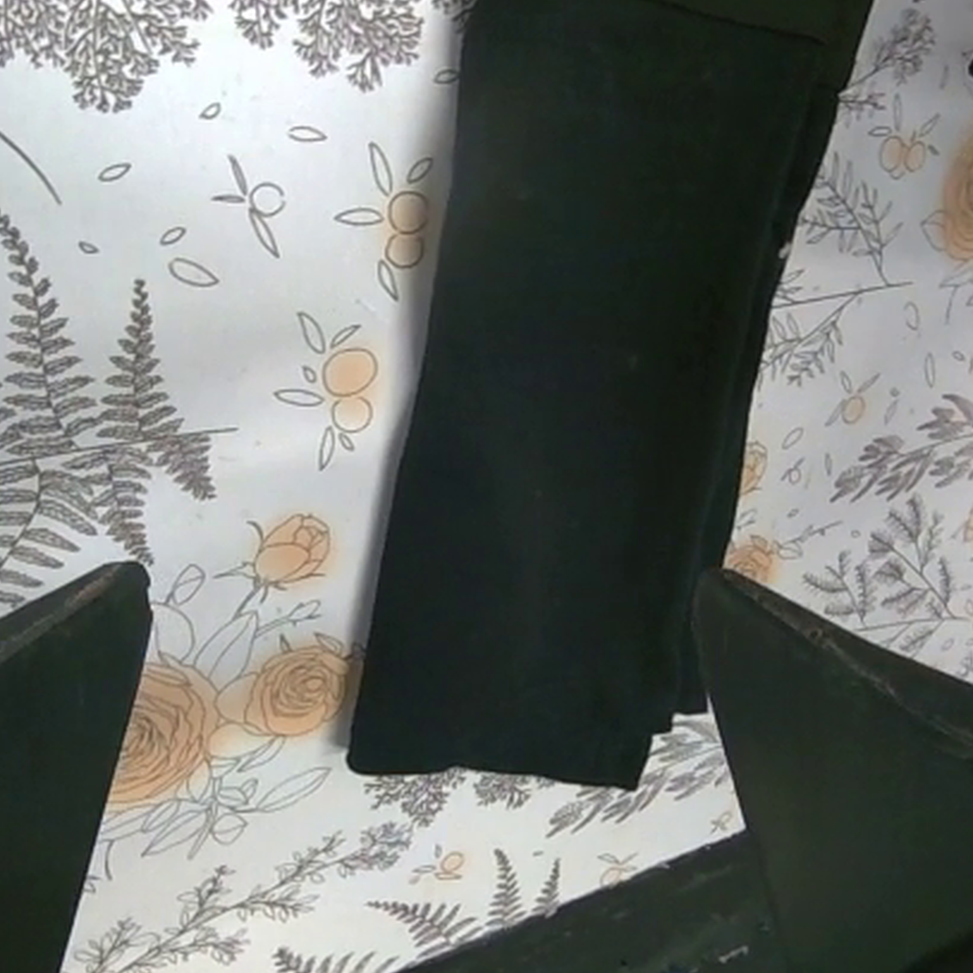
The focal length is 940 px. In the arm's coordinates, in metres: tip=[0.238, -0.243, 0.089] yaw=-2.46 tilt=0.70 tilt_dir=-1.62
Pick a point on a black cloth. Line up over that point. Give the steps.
Black cloth: pixel (663, 39)
Going straight down, the gripper lands at: (265, 456)
Gap right in the image ~ 0.082 m
Gap up in the image ~ 0.085 m
Image right, in the arm's axes = (cos(yaw), sin(yaw)) = (cos(-2.46), sin(-2.46)) = (-0.777, -0.630)
Image up, in the arm's axes = (-sin(yaw), cos(yaw)) = (0.630, -0.777)
Move = gap right * image right + gap up * image up = 0.082 * (-0.777, -0.630) + 0.085 * (0.630, -0.777) = (-0.010, -0.118) m
New position = tip + move = (0.238, -0.243) + (-0.010, -0.118) = (0.228, -0.361) m
Length of the move = sqrt((-0.010)**2 + (-0.118)**2) = 0.118 m
Lined up before moving (within 0.02 m)? 0.118 >= 0.02, so no
